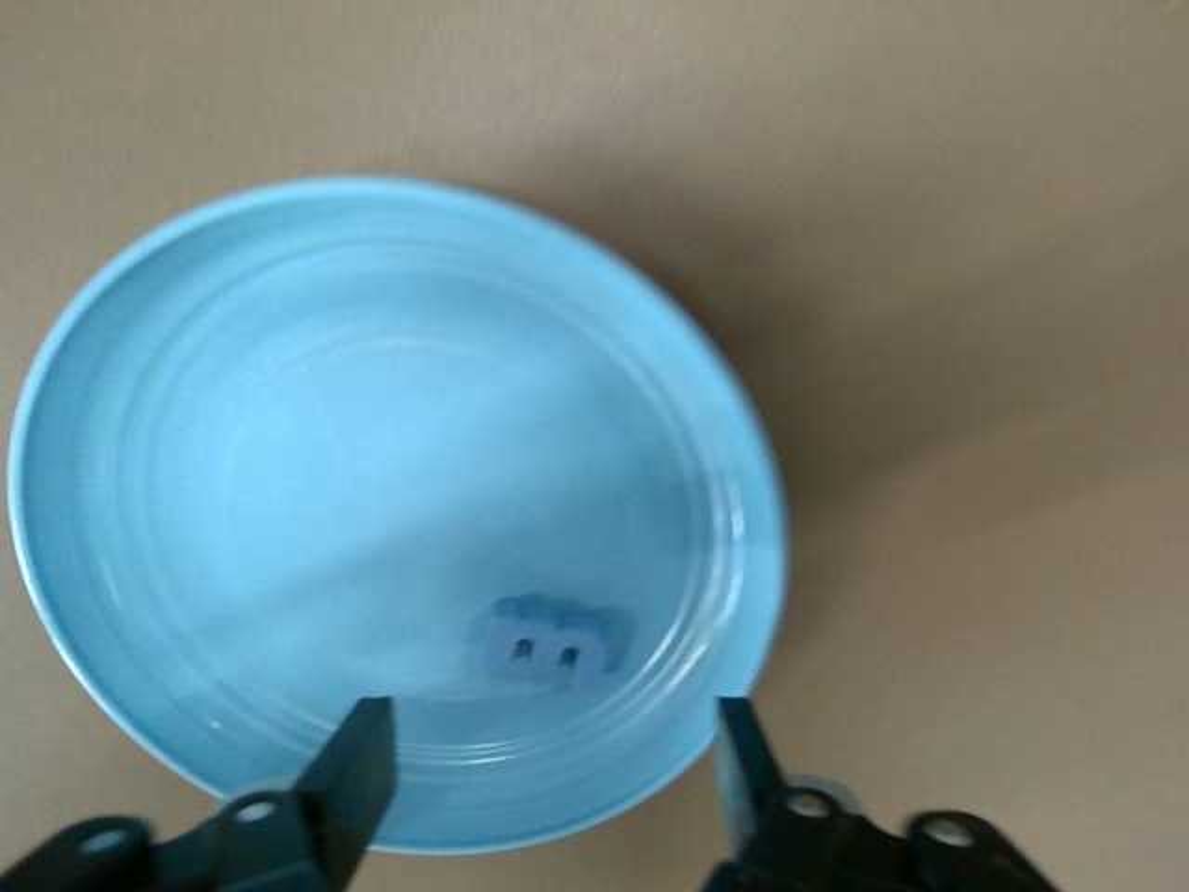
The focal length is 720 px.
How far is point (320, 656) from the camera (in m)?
0.212
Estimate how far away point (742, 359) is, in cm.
18.9
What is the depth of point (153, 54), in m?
0.161
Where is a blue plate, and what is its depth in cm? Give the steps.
Location: (223, 411)
Opposite edges: (22, 388), (772, 635)
Span in pixels = sqrt((772 - 22)^2 + (635 - 388)^2) = 790 px
True span: about 19.3 cm
Depth = focal length * true span / span in pixels = 720 * 19.3 / 790 = 17.6 cm
